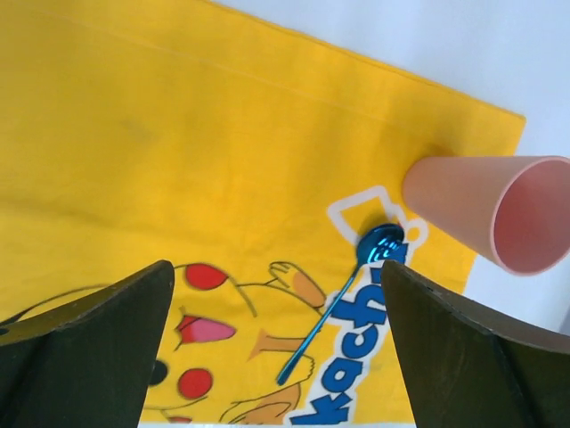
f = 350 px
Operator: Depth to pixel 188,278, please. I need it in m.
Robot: It's roughly 0.313 meters from the lens.
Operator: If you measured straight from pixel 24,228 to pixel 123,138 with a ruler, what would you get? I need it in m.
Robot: roughly 0.103 meters
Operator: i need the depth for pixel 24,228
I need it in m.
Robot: Depth: 0.268 meters.
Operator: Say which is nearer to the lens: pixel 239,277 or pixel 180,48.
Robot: Looks like pixel 180,48.
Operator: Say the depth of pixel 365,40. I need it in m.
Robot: About 0.304 meters.
